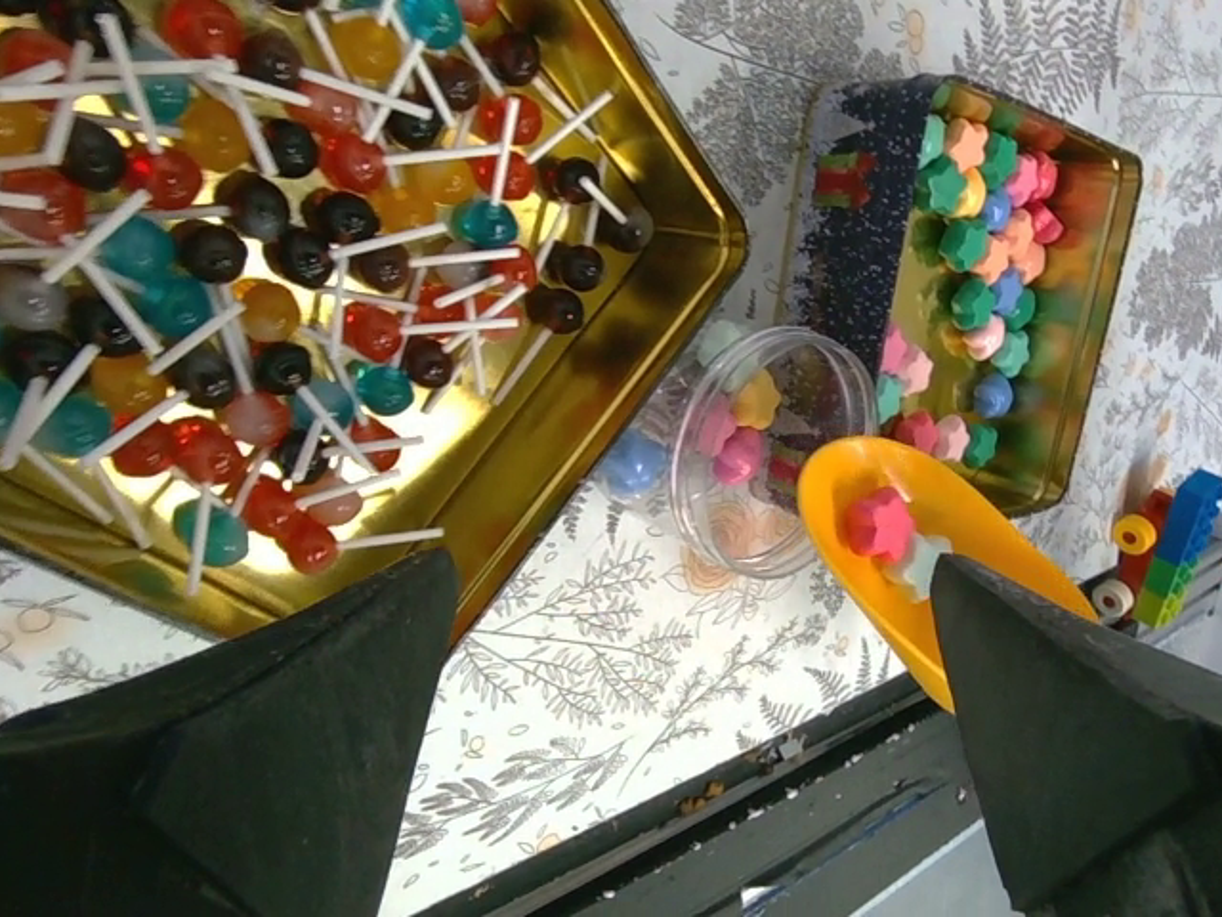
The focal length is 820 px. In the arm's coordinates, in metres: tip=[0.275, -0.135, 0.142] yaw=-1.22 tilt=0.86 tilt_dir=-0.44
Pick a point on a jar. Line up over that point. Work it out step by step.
Jar: at (764, 392)
Going straight down, the gripper lands at: (418, 428)
Offset right in the picture ~ 0.126 m
Offset up in the picture ~ -0.005 m (measured parallel to the ground, though from here the point appears above the landing spot)
Picture right, in the arm's axes = (cos(yaw), sin(yaw)) = (cos(-1.22), sin(-1.22)) = (0.344, -0.939)
Picture up, in the arm's axes = (-sin(yaw), cos(yaw)) = (0.939, 0.344)
Move = offset right * picture right + offset up * picture up = 0.126 * (0.344, -0.939) + (-0.005) * (0.939, 0.344) = (0.039, -0.120) m
Goal = tip + move = (0.275, -0.135) + (0.039, -0.120) = (0.314, -0.255) m
Distance to move = sqrt(0.039**2 + (-0.120)**2) = 0.126 m
Lined up before the move (within 0.02 m)? 0.126 >= 0.02, so no
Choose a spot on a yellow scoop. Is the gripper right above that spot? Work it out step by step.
Yellow scoop: at (865, 463)
Going straight down, the gripper lands at: (418, 428)
Offset right in the picture ~ 0.109 m
Offset up in the picture ~ -0.013 m
Picture right, in the arm's axes = (cos(yaw), sin(yaw)) = (cos(-1.22), sin(-1.22)) = (0.344, -0.939)
Picture up, in the arm's axes = (-sin(yaw), cos(yaw)) = (0.939, 0.344)
Move = offset right * picture right + offset up * picture up = 0.109 * (0.344, -0.939) + (-0.013) * (0.939, 0.344) = (0.025, -0.107) m
Goal = tip + move = (0.275, -0.135) + (0.025, -0.107) = (0.300, -0.242) m
Distance to move = sqrt(0.025**2 + (-0.107)**2) = 0.110 m
Lined up (within 0.02 m)? 0.110 >= 0.02, so no
